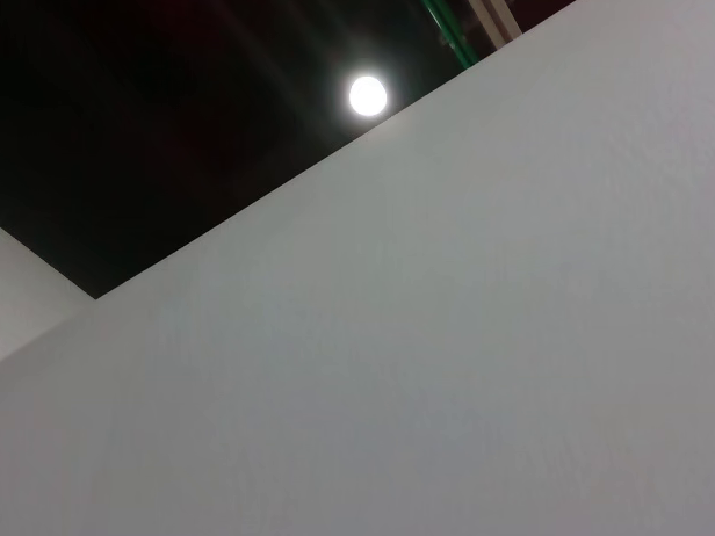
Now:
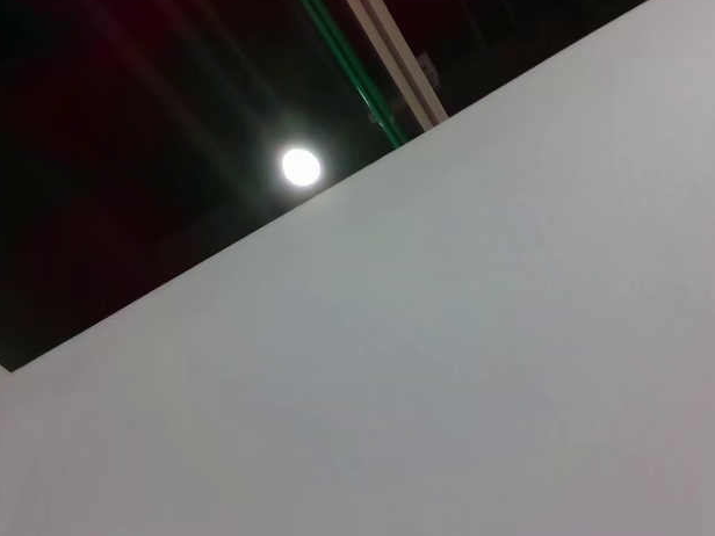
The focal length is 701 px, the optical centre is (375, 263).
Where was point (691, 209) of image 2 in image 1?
out of view
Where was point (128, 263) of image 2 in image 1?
[202, 196]
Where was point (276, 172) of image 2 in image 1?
[343, 102]
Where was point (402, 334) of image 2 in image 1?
[484, 253]
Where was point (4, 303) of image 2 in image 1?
[88, 235]
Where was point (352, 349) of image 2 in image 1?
[432, 269]
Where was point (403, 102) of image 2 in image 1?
[475, 22]
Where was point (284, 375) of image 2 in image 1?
[364, 295]
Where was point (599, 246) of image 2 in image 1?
[702, 156]
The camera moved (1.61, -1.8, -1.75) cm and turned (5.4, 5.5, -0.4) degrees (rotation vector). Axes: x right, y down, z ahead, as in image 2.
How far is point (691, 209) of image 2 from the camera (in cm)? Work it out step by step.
Match in image 1: out of view, so can't triangulate
Estimated depth ≈ 72.6 cm
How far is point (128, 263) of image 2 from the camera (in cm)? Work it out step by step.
Match in image 1: (202, 196)
Lens distortion: small
With the camera's turn undone = (202, 196) rotated by (-5.4, -5.5, 0.4) degrees = (130, 260)
Shift in y = 260 − 263 = -3 px, too small to triangulate
Estimated depth ≈ 398.0 cm
